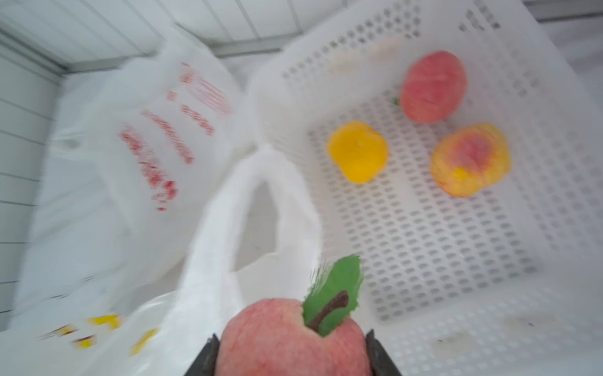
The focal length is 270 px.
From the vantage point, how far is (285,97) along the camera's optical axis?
336 mm

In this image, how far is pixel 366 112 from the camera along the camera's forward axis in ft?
1.229

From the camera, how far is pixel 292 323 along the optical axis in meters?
0.079

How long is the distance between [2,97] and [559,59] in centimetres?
88.8

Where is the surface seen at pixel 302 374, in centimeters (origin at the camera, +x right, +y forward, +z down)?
(0.0, 6.9, 4.7)

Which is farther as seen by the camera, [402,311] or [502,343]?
[402,311]

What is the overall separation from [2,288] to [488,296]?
89.2 cm

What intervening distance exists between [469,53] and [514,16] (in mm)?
56

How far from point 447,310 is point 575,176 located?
0.166 meters

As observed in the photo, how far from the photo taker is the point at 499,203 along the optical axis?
30.8 cm

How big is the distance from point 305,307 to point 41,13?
686mm

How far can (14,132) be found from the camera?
1.812 ft

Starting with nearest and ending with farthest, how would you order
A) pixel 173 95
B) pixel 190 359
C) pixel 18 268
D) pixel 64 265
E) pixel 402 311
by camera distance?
pixel 190 359 → pixel 402 311 → pixel 173 95 → pixel 64 265 → pixel 18 268

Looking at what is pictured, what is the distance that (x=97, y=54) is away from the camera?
1.860ft

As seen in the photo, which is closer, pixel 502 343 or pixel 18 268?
pixel 502 343

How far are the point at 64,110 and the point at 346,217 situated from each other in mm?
659

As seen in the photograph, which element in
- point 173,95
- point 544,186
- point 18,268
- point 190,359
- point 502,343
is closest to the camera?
point 190,359

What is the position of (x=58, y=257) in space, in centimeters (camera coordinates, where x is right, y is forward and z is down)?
(-48.5, 50.0, 12.9)

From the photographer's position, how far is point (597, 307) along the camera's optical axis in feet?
0.715

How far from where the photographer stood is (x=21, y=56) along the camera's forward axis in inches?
22.10

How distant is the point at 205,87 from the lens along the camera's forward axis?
41.3cm

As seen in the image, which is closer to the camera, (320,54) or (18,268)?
(320,54)

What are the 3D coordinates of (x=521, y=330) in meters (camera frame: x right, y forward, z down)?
(0.193, 0.232, 0.118)
